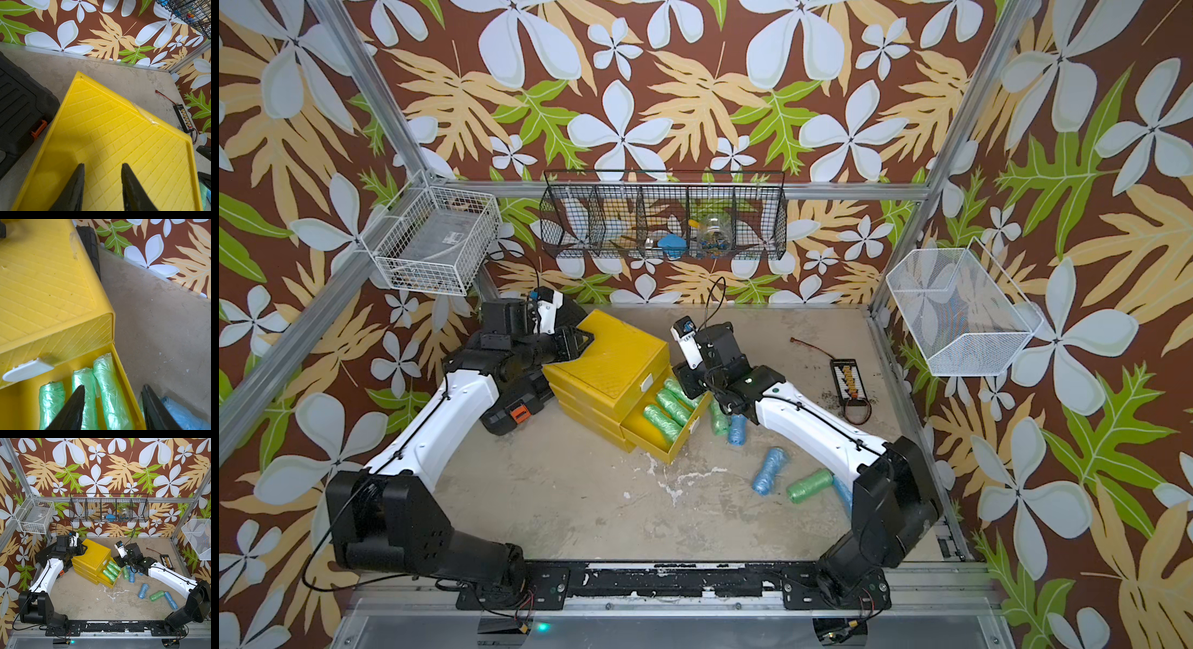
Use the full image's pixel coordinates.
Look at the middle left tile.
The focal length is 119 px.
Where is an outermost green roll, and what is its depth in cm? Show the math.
Pixel: (110, 383)
Edge pixels: (101, 396), (122, 391)
Apparent span = sqrt((122 - 101)**2 + (396 - 391)**2) = 22 px
Real span ~ 3.3 cm
Depth = focal length * real span / apparent span = 119 * 3.3 / 22 = 17.8 cm
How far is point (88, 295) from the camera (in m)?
0.112
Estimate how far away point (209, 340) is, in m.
0.325
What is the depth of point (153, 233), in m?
0.380
